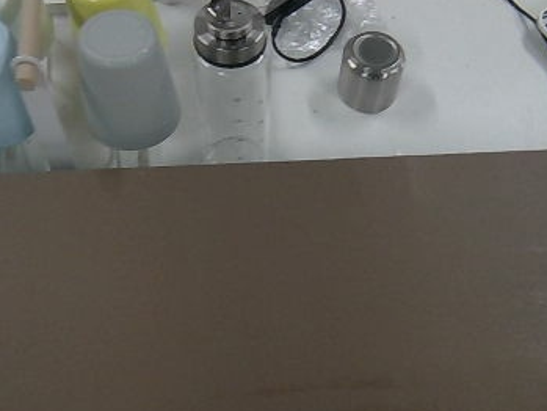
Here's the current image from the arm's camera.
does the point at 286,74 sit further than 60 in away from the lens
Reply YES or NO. NO
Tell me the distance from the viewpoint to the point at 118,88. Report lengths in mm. 514 mm
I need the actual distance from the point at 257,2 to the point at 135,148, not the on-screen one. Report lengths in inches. 10.9 in
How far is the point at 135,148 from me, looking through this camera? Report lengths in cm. 56.3 cm
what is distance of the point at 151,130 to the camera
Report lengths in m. 0.553 m
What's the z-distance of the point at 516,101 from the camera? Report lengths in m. 0.711 m
